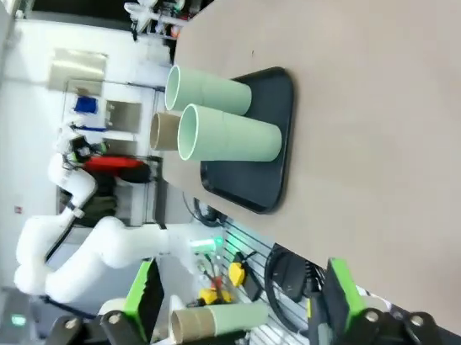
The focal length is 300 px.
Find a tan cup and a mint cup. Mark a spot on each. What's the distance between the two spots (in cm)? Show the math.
Tan cup: pixel (163, 128), depth ~ 61.3 cm
Mint cup: pixel (212, 135), depth ~ 43.5 cm
Difference across the image ~ 12.5 cm
Depth difference = 61.3 - 43.5 = 17.8 cm
Distance = sqrt(difference across the image**2 + depth difference**2) = sqrt(12.5**2 + 17.8**2) = 21.8 cm
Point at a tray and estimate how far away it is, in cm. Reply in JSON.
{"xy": [252, 185], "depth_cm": 58.1}
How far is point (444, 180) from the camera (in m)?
0.264
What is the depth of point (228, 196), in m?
0.647
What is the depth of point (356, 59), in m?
0.370
